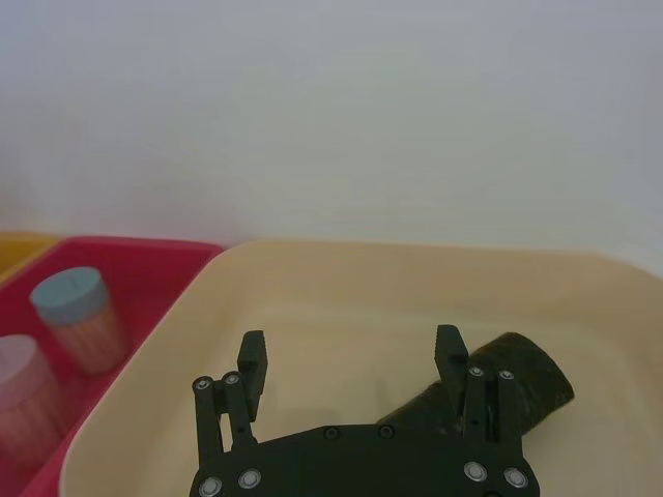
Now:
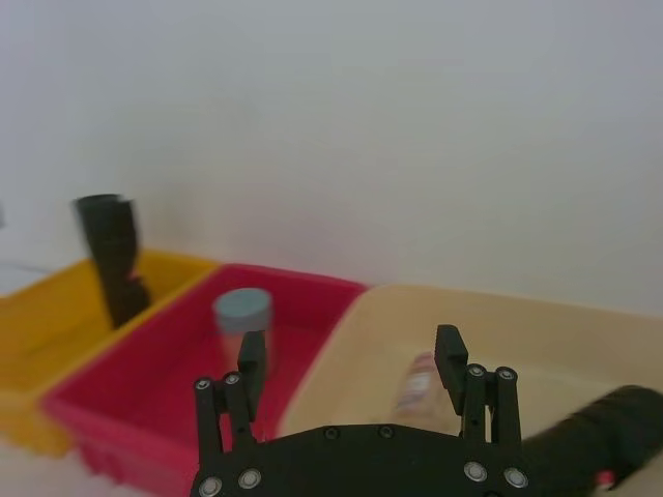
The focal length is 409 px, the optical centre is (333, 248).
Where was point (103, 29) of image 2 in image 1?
out of view
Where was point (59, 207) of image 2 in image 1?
out of view
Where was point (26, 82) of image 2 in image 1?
out of view
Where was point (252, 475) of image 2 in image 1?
on the gripper
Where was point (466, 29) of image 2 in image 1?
out of view
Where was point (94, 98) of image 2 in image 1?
out of view
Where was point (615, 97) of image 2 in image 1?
out of view
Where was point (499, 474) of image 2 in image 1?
on the gripper
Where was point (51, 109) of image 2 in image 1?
out of view
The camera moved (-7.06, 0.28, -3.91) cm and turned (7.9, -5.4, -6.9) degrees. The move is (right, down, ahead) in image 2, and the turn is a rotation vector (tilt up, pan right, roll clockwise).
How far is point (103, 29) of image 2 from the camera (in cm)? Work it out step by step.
In image 1: out of view, so can't triangulate
Depth by eye ≈ 41.0 cm
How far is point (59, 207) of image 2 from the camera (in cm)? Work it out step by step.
In image 1: out of view, so can't triangulate
Depth by eye ≈ 56.6 cm
